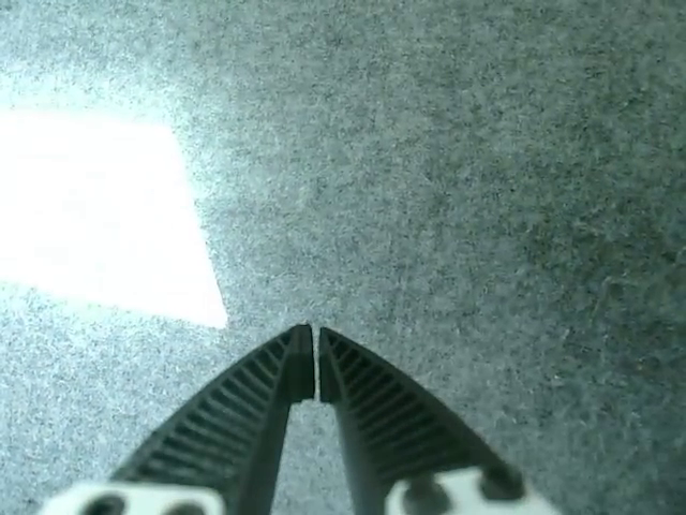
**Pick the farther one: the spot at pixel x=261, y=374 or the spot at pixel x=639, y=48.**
the spot at pixel x=639, y=48

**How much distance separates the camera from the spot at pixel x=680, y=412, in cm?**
24.6 centimeters

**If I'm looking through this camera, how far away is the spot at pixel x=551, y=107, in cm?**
27.8 centimeters

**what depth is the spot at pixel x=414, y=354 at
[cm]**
27.6 centimeters

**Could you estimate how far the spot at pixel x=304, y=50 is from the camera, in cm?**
31.4 centimeters

